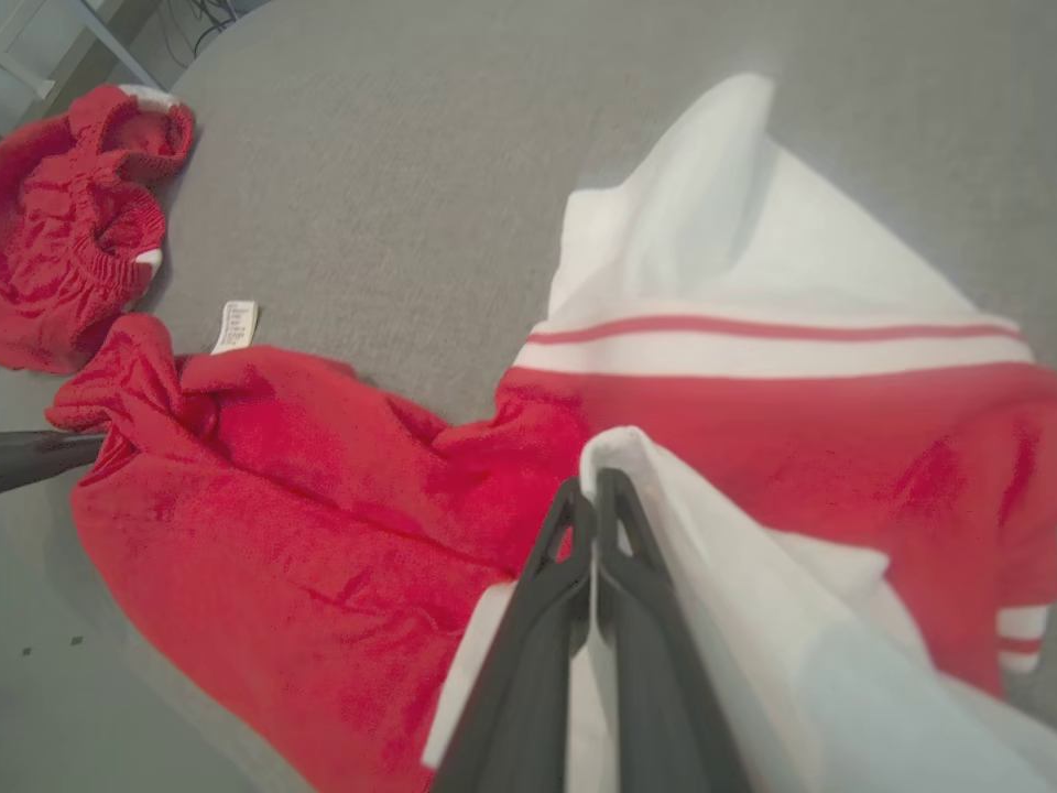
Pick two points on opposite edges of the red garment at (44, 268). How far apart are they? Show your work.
True span ≈ 17.4 cm
Edge pixels: (18, 368), (90, 92)
Span in pixels = √((90 - 18)² + (368 - 92)²) = 285 px
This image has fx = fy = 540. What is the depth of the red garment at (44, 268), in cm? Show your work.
Distance from the camera = focal length · true span / span in pixels = 540 · 17.4 / 285 = 33.0 cm
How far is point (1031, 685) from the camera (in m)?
0.117
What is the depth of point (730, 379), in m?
0.140
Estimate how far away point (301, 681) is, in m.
0.153
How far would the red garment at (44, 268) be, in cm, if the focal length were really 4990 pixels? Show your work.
Distance from the camera = focal length · true span / span in pixels = 4990 · 17.4 / 285 = 304.7 cm
